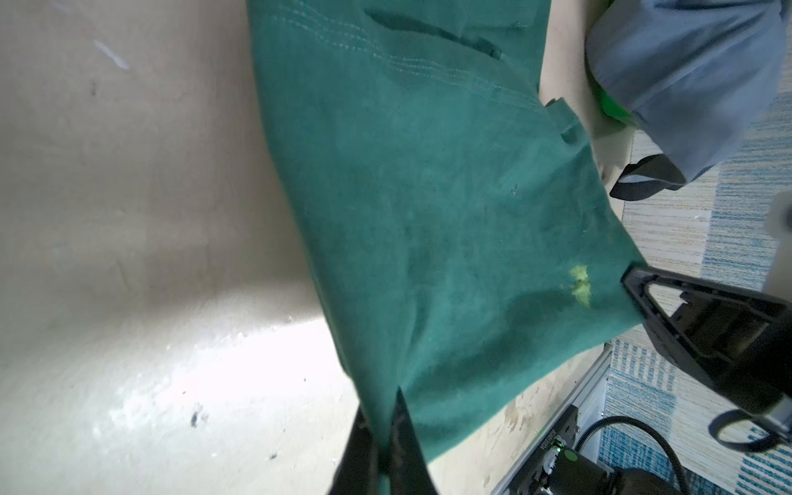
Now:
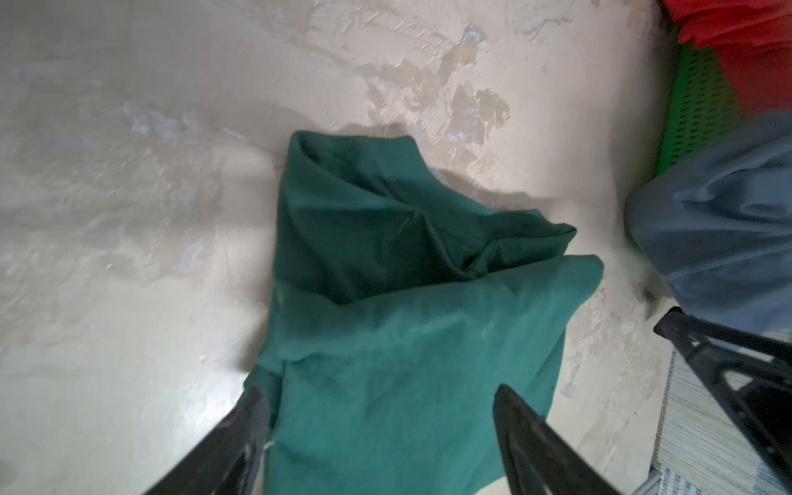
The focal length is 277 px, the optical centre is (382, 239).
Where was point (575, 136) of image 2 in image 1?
out of view
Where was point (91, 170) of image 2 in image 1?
out of view
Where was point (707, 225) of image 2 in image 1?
[675, 27]
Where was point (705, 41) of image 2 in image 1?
out of view
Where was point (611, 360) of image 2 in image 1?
hidden
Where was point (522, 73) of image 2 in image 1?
out of view
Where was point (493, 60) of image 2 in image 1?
out of view
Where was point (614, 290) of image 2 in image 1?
hidden
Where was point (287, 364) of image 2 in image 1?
moved
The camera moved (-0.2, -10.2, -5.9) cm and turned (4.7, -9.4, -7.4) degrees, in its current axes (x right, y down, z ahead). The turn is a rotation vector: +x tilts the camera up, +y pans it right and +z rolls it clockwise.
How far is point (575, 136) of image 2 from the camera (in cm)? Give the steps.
In image 1: out of view, so can't triangulate
Estimated depth ≈ 27.4 cm
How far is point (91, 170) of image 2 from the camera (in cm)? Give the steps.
In image 1: out of view, so can't triangulate
Estimated depth ≈ 12.3 cm
